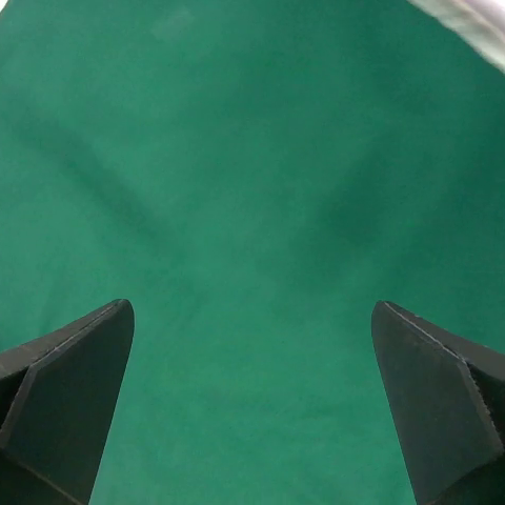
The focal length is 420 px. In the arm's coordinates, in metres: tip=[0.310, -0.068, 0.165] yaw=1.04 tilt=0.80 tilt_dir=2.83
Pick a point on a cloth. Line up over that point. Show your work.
Cloth: at (260, 168)
Where the gripper would land: (296, 257)
Offset right in the picture: about -0.028 m
Offset up in the picture: about 0.066 m
Picture right, in the arm's axes = (cos(yaw), sin(yaw)) = (cos(1.04), sin(1.04)) = (0.506, 0.862)
Picture up, in the arm's axes = (-sin(yaw), cos(yaw)) = (-0.862, 0.506)
Move = offset right * picture right + offset up * picture up = -0.028 * (0.506, 0.862) + 0.066 * (-0.862, 0.506) = (-0.071, 0.009) m
Target = tip + move = (0.310, -0.068) + (-0.071, 0.009) = (0.239, -0.059) m
Length of the move = sqrt((-0.071)^2 + 0.009^2) = 0.072 m
Lined up already (within 0.02 m)? 0.072 >= 0.02, so no
